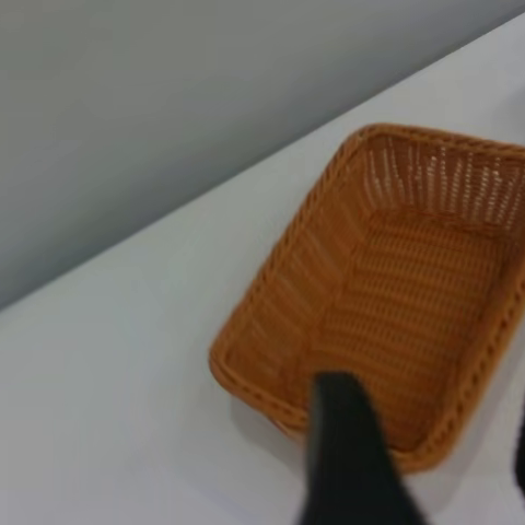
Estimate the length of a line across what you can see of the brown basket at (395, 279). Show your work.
Real span: about 19.2 cm
Edge pixels: (290, 223), (505, 346)
Span in pixels = sqrt((505 - 290)^2 + (346 - 223)^2) = 248 px
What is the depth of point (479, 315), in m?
0.54
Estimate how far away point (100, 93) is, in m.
0.64
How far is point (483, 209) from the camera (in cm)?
56.6
